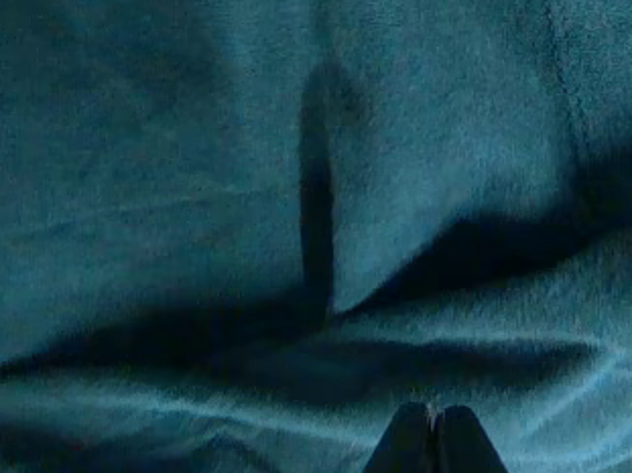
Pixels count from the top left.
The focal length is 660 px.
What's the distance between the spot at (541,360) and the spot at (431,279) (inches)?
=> 1.3
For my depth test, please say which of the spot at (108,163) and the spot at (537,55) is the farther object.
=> spot at (108,163)
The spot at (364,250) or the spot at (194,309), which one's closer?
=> spot at (364,250)
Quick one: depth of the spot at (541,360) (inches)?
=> 6.1
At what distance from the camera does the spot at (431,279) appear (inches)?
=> 6.7
